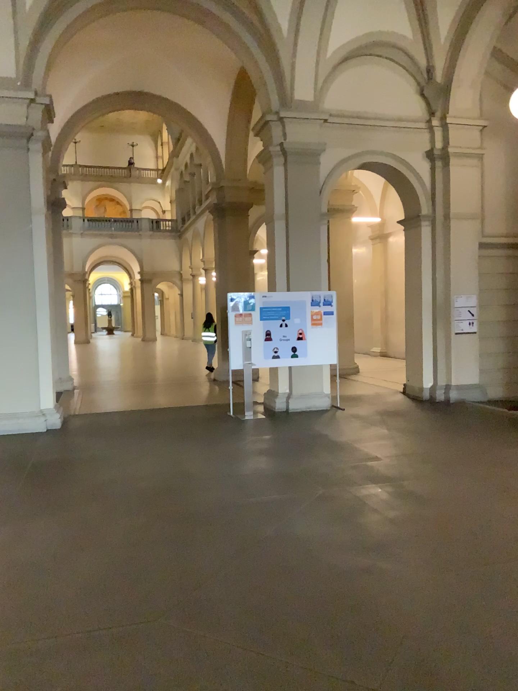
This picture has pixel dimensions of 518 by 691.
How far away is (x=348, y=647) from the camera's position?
8.72 ft

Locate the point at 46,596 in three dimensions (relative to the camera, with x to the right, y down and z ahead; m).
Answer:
(-1.19, 1.45, 3.22)

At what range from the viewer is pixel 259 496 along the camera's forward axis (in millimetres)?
4879

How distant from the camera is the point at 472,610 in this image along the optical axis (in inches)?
117

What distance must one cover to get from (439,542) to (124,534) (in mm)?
2188

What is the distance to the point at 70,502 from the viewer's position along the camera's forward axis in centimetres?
480

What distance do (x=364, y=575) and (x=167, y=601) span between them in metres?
1.15

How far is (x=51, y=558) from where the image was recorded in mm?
3715

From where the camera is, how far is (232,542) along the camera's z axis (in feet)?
12.9

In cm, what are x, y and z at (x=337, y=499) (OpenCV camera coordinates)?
(66, 134, 475)

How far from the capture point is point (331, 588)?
3.24 m

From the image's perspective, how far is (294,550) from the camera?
3.77m

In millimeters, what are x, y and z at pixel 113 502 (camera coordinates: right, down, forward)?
(-1210, 1374, 4801)

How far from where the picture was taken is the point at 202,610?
3.03 meters
